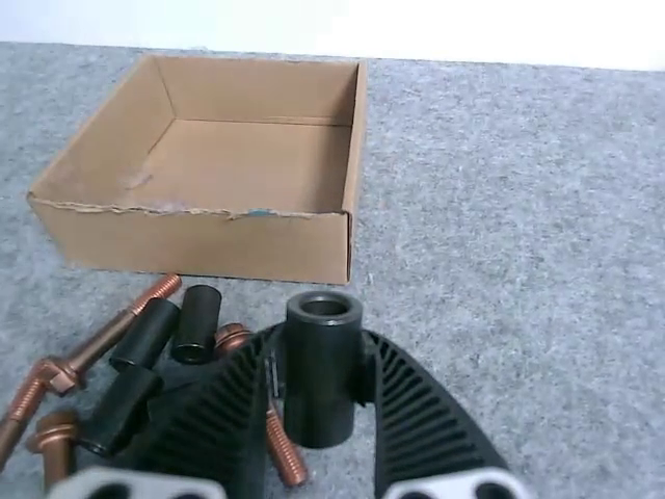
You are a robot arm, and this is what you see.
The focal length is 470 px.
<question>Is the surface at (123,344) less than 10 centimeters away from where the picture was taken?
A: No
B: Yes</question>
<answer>A</answer>
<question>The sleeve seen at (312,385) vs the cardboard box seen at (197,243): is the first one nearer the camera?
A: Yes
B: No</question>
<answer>A</answer>
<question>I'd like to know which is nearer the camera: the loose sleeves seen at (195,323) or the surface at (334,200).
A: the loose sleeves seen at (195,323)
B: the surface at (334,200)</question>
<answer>A</answer>
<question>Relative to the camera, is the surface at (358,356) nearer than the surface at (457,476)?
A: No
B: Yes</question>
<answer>A</answer>
